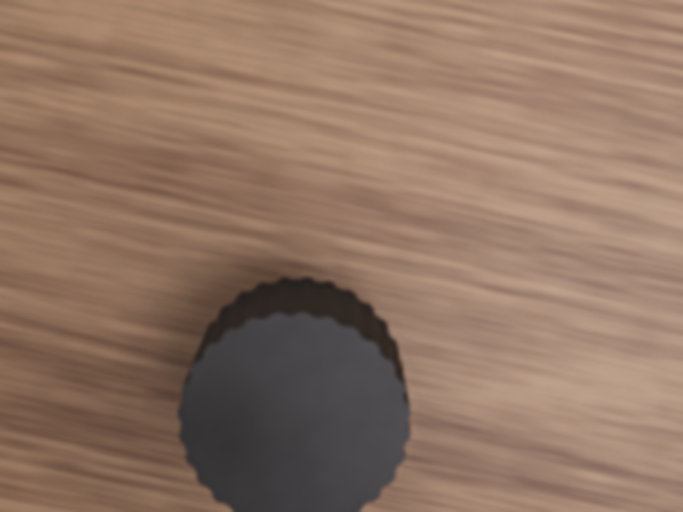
distance from the point at [653, 91] to the cap near [296, 404] = 65 mm
the point at [238, 67]–the point at [54, 400] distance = 57 mm
the point at [324, 207] ↔ the point at [111, 406] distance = 45 mm
range to the cap near [296, 404] = 137 mm
